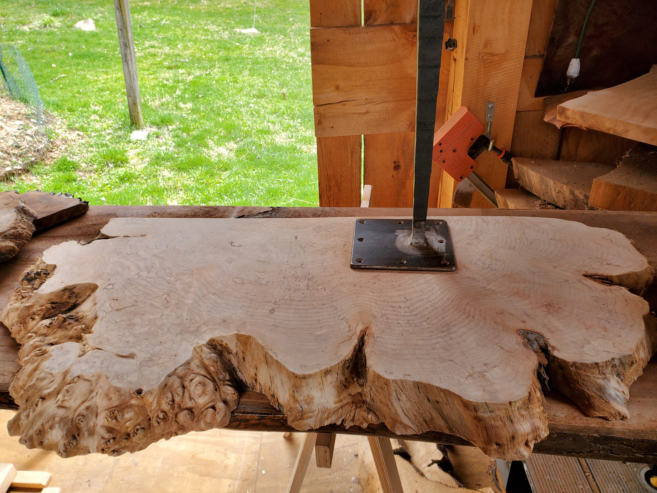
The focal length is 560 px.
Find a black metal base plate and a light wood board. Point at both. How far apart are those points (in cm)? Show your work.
Black metal base plate: at (398, 248), depth ≈ 107.8 cm
Light wood board: at (364, 79), depth ≈ 157.8 cm
Difference across the image ≈ 47.4 cm
Depth difference = 157.8 − 107.8 = 50.0 cm
Straight-line distance = √(difference across the image² + depth difference²) = √(47.4² + 50.0²) = 68.9 cm
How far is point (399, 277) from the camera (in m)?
1.006
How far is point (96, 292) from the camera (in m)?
0.985
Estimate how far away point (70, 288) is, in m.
0.990
